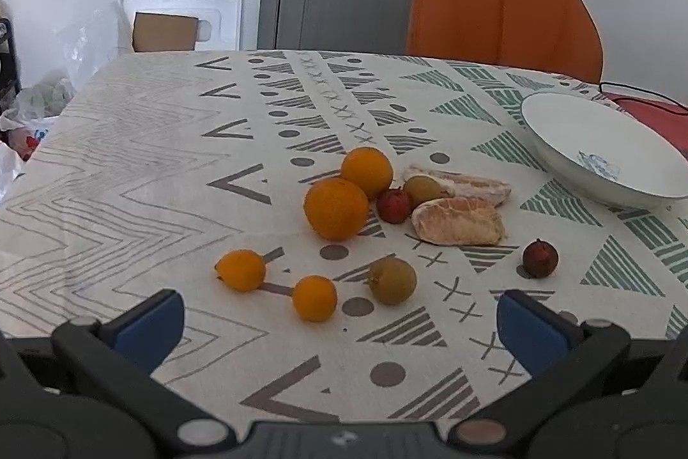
[request] Wiping the photo from its right edge toward its left edge, which gets reached sooner, the greenish fruit at (393,280) or the dark red fruit at (540,257)? Answer in JSON.
[reply] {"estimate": "the dark red fruit"}
[request] Is the claim 'the dark red fruit at (540,257) is not on the right side of the photo' correct? Answer in JSON.
[reply] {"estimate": "no"}
